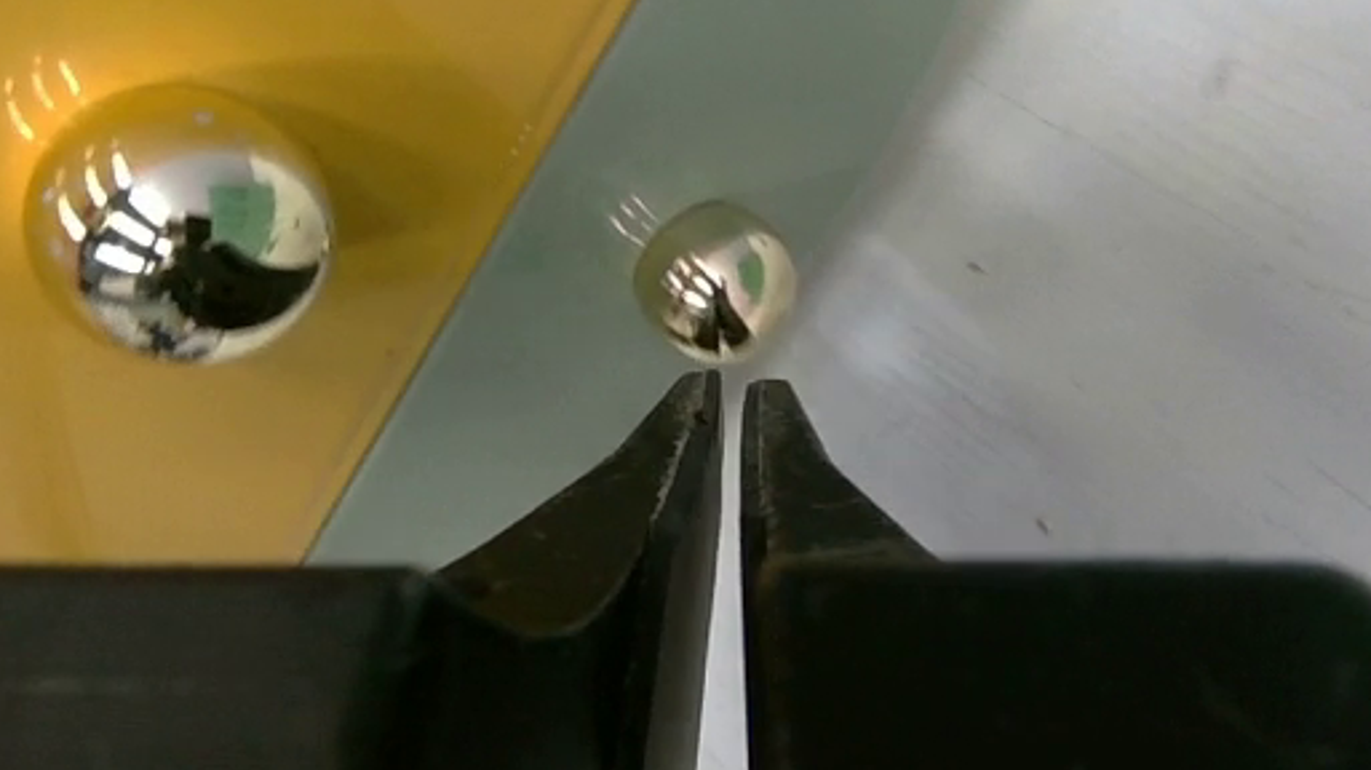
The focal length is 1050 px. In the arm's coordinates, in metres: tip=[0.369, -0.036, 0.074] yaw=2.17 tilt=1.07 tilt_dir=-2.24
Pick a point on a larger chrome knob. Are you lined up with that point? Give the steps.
Larger chrome knob: at (177, 217)
Spot straight below the gripper: (890, 400)
Offset right in the image ~ -0.003 m
Offset up in the image ~ 0.014 m
Image right, in the arm's axes = (cos(yaw), sin(yaw)) = (cos(2.17), sin(2.17)) = (-0.564, 0.826)
Image up, in the arm's axes = (-sin(yaw), cos(yaw)) = (-0.826, -0.564)
Move = offset right * image right + offset up * image up = -0.003 * (-0.564, 0.826) + 0.014 * (-0.826, -0.564) = (-0.010, -0.010) m
Goal = tip + move = (0.369, -0.036) + (-0.010, -0.010) = (0.359, -0.046) m
Length of the move = sqrt((-0.010)**2 + (-0.010)**2) = 0.014 m
Lined up (within 0.02 m)? 0.014 < 0.02, so yes
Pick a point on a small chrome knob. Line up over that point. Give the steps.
Small chrome knob: at (714, 284)
Spot straight below the gripper: (890, 400)
Offset right in the image ~ 0.000 m
Offset up in the image ~ 0.016 m
Image right, in the arm's axes = (cos(yaw), sin(yaw)) = (cos(2.17), sin(2.17)) = (-0.564, 0.826)
Image up, in the arm's axes = (-sin(yaw), cos(yaw)) = (-0.826, -0.564)
Move = offset right * image right + offset up * image up = 0.000 * (-0.564, 0.826) + 0.016 * (-0.826, -0.564) = (-0.013, -0.009) m
Goal = tip + move = (0.369, -0.036) + (-0.013, -0.009) = (0.356, -0.045) m
Length of the move = sqrt((-0.013)**2 + (-0.009)**2) = 0.016 m
Lined up before moving (within 0.02 m)? 0.016 < 0.02, so yes
